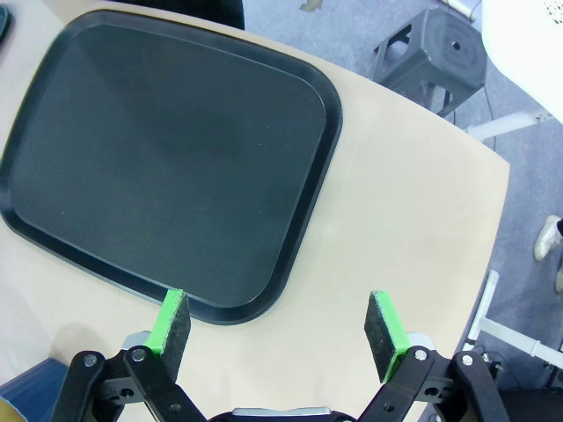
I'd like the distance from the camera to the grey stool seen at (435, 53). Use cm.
That's 83.1 centimetres.
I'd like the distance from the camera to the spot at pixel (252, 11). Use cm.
That's 115.6 centimetres.
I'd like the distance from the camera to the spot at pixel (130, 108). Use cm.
That's 28.6 centimetres.
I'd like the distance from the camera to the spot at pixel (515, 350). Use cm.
That's 134.5 centimetres.
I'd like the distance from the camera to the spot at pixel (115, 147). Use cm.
That's 28.5 centimetres.
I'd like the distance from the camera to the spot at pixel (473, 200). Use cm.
That's 33.8 centimetres.
